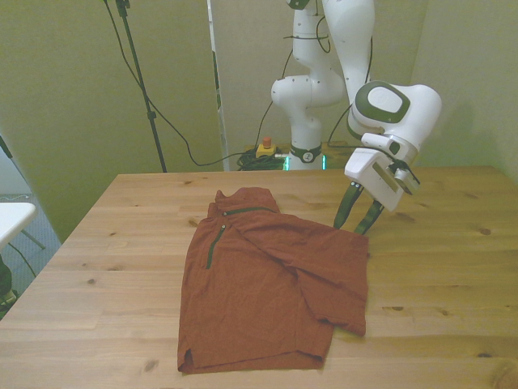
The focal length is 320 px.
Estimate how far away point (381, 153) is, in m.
0.612
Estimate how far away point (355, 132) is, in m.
0.768
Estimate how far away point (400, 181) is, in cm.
70.0
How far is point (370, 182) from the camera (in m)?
0.637
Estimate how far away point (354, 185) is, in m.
0.638
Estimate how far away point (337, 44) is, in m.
0.750
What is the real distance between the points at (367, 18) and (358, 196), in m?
0.395
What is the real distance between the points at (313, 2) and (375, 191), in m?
0.526
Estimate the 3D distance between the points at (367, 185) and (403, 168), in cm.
9.3
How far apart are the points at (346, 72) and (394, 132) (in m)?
0.231
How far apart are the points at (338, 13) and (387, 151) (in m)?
0.332
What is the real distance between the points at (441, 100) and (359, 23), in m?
0.244
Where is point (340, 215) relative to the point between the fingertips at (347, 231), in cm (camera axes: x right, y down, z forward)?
-2.4, -3.7, -3.1
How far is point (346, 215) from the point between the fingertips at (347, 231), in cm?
5.8
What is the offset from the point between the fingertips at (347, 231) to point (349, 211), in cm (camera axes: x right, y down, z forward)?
-0.8, -4.4, -4.0
